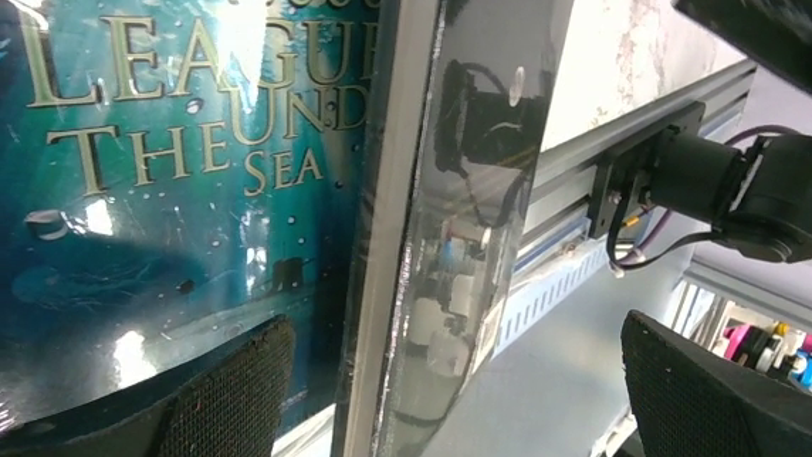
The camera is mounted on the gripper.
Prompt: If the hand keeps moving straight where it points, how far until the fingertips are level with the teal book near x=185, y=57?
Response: Approx. 0.027 meters.

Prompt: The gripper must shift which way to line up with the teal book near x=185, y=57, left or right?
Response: The answer is left.

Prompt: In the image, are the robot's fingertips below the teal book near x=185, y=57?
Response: Yes.

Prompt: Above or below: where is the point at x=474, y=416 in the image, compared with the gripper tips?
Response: In the image, the point at x=474, y=416 is below the gripper tips.

